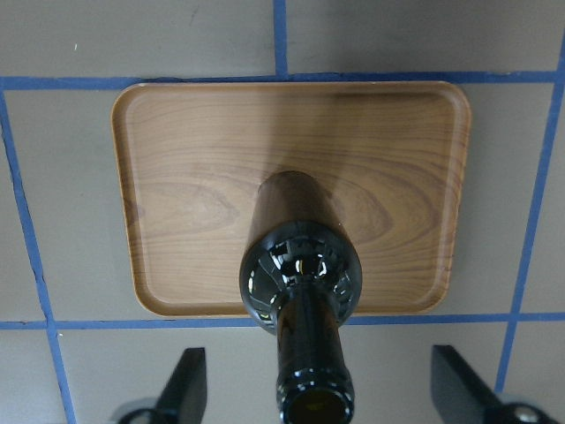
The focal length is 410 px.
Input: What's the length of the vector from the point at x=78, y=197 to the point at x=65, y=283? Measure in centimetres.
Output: 9
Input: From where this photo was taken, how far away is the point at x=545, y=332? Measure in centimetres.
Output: 44
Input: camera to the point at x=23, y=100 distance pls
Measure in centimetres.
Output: 35
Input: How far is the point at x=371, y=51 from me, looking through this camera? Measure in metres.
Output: 0.35
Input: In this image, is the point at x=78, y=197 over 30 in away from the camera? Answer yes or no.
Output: no
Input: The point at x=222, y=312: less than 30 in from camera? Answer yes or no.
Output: yes
